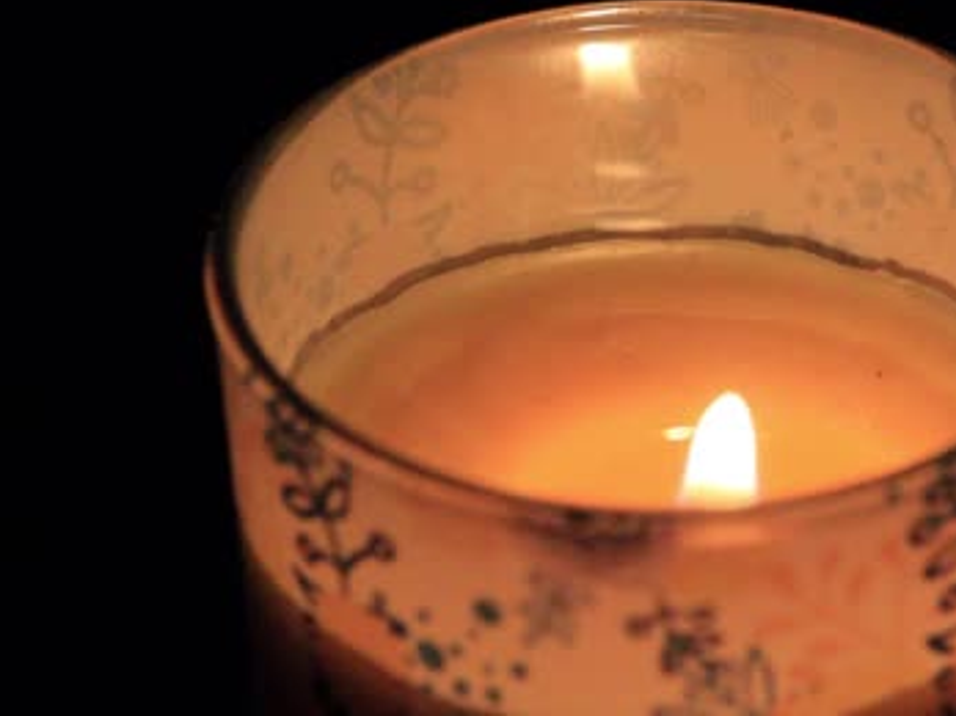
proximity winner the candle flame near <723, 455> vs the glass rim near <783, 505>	glass rim
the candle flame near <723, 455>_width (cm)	0.6
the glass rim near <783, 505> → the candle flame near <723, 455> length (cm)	5.3
